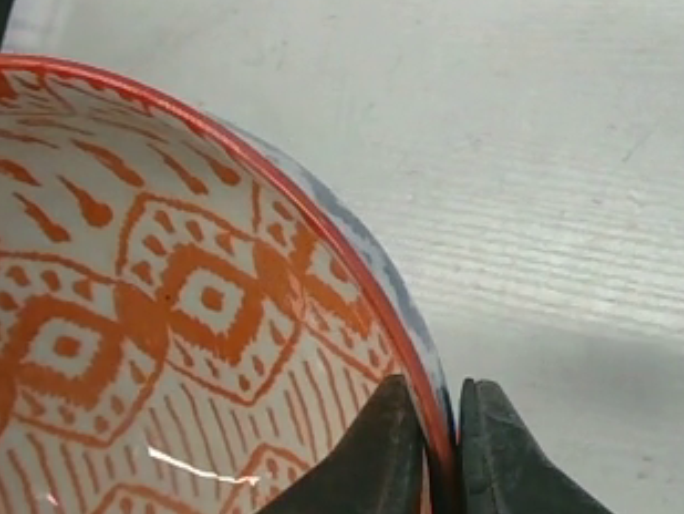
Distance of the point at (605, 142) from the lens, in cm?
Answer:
It's 31.9 cm away.
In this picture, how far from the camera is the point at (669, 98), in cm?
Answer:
I'd say 31.1 cm.
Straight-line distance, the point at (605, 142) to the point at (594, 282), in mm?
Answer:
Best guess: 48 mm.
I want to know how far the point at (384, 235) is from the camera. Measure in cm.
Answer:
35.3 cm.
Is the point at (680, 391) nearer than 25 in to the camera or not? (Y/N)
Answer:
Y
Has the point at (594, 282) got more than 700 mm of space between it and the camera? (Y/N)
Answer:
N
